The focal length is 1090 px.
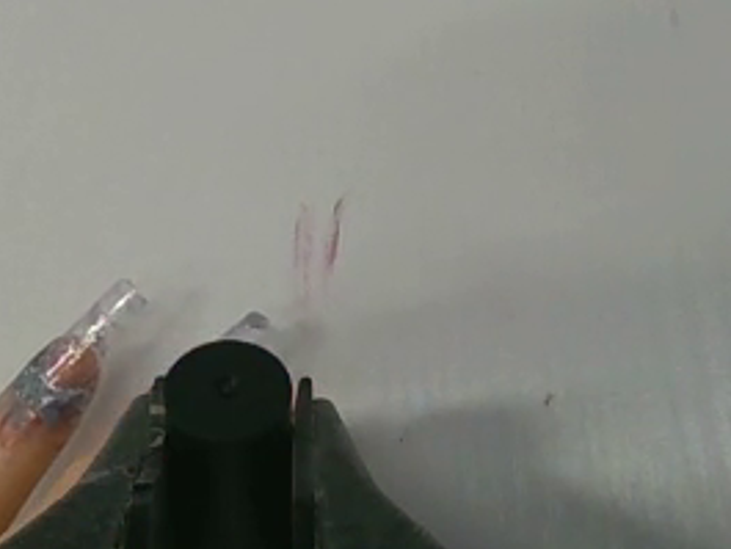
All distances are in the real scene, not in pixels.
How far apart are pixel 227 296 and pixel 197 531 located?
6.4 cm

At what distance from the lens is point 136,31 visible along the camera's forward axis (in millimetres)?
207

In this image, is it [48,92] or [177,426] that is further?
[48,92]

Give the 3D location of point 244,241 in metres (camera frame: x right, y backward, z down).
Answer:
(-0.021, -0.184, -0.006)

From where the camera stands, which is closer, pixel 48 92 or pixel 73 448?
pixel 73 448

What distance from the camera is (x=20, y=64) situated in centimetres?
22.0

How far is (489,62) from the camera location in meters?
0.172

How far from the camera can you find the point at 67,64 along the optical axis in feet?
0.700

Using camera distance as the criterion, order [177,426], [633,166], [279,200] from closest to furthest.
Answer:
[177,426] → [633,166] → [279,200]

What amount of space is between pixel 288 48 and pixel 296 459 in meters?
0.092

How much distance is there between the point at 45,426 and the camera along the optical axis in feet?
0.572

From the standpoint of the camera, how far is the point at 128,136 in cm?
20.1

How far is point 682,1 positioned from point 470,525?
0.081 m

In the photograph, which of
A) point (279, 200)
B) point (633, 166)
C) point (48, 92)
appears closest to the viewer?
point (633, 166)

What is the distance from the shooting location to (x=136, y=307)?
0.180 meters

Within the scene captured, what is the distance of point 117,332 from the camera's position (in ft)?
0.589

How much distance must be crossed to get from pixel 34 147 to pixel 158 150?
32mm

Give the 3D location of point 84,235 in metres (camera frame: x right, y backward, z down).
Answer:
(-0.053, -0.201, -0.007)

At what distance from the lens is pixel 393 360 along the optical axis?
0.166m

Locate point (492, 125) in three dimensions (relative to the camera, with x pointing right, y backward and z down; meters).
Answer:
(0.019, -0.169, -0.023)

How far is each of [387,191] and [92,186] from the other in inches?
2.46

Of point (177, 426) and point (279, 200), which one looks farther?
point (279, 200)

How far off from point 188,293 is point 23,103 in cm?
6.2
